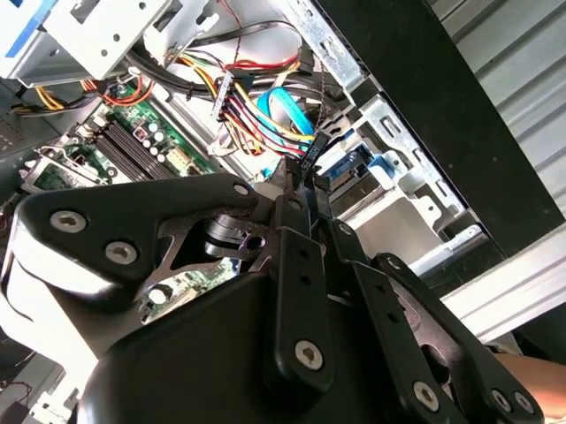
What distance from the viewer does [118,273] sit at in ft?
0.216

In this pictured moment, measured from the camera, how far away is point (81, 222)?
0.235ft

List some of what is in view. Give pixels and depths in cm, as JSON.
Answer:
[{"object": "black connector", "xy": [309, 162], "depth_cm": 17.0}]

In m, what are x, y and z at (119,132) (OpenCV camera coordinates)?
(-0.157, -0.076, 0.339)

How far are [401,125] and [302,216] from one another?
0.306ft

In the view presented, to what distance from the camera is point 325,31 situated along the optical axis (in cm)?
16.3

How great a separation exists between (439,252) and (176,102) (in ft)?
0.897

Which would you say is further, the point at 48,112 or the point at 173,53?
the point at 48,112

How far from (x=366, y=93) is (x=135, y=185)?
126mm

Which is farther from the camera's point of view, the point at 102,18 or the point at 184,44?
the point at 184,44

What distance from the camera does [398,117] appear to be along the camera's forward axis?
17.7cm

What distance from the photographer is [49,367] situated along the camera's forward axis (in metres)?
0.356

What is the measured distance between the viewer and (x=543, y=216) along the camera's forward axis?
0.190 m

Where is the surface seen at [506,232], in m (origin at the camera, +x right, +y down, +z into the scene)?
(0.126, 0.013, 0.194)

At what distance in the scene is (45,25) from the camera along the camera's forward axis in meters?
0.171

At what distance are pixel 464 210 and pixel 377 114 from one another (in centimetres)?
7.7

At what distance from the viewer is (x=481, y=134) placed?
0.173 metres

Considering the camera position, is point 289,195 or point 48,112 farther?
point 48,112
